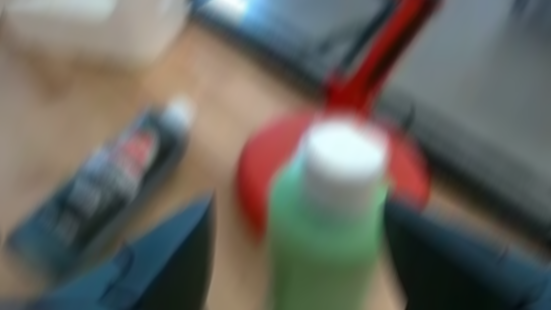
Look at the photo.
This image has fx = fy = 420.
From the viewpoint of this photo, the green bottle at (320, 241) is 14.5 cm away.
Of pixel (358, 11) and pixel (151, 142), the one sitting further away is pixel (358, 11).
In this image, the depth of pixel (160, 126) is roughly 31.4 cm.
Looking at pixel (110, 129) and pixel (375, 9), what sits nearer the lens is pixel (110, 129).
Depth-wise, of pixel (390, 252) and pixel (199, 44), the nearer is pixel (390, 252).
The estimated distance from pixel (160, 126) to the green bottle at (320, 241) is 20.5 cm.
